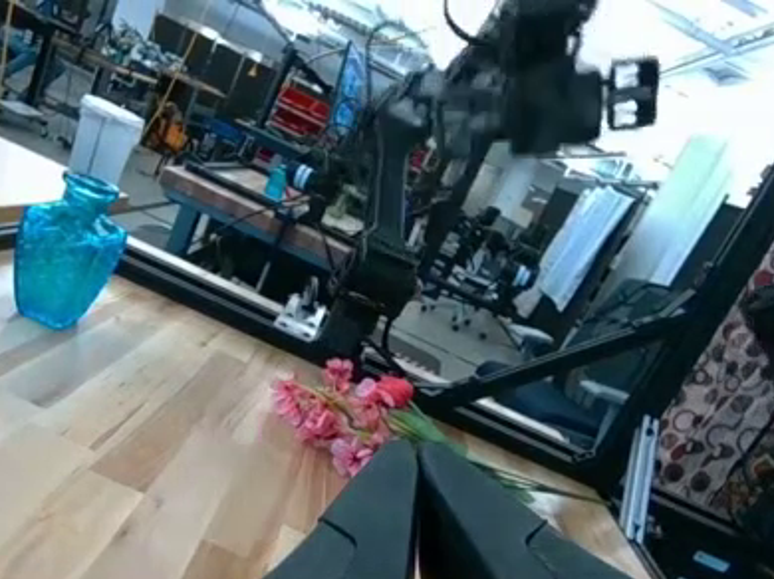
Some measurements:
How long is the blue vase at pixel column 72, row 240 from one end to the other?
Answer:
5.2 in
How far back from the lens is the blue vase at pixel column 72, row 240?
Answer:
20.7 in
